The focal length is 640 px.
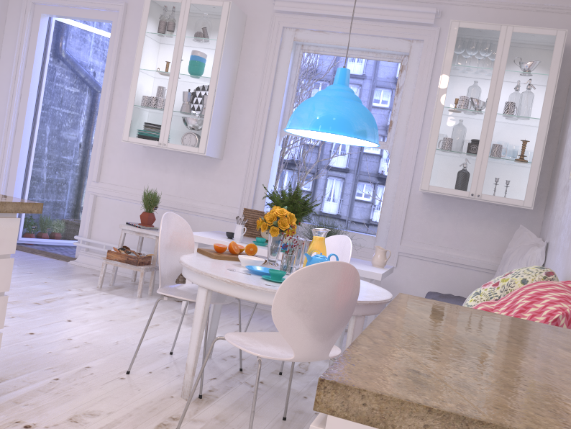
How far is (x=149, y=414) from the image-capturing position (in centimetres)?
279

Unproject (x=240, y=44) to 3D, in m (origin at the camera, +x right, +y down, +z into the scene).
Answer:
(-0.40, -1.52, 5.70)

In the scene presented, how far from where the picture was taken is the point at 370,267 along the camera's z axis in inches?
183

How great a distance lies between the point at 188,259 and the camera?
3.30 meters

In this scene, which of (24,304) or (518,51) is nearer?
(24,304)

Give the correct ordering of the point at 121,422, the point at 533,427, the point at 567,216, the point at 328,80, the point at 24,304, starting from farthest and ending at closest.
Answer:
the point at 328,80, the point at 24,304, the point at 567,216, the point at 121,422, the point at 533,427

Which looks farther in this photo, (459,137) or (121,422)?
(459,137)

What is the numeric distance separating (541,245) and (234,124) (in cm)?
275

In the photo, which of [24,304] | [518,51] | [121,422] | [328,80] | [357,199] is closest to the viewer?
[121,422]

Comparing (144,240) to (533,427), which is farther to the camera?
(144,240)

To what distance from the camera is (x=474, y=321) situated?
156cm

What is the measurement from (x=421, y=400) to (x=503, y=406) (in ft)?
0.43

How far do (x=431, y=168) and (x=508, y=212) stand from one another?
30.4 inches

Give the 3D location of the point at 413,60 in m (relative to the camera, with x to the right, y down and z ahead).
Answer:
(1.06, -1.29, 5.36)

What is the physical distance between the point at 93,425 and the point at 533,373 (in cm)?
198

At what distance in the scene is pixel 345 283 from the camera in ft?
8.16

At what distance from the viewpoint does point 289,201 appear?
4.96 meters

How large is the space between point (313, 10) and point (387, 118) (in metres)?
1.11

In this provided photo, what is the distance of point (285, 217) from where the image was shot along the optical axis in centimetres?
362

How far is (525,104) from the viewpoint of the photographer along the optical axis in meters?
4.71

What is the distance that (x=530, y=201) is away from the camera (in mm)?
4693

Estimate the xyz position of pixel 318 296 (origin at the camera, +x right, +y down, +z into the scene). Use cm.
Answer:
(12, 31, 241)

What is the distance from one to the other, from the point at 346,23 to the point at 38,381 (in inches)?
153
